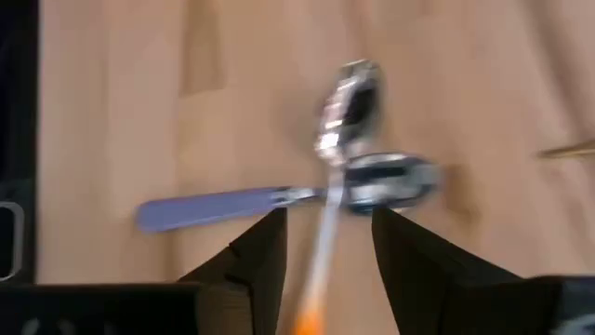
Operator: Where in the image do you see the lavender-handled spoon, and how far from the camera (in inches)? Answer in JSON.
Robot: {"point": [218, 207], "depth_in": 6.7}
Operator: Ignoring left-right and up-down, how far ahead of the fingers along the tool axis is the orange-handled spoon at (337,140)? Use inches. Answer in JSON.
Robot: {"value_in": 2.4}
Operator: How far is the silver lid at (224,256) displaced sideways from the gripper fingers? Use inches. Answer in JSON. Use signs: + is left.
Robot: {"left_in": null}
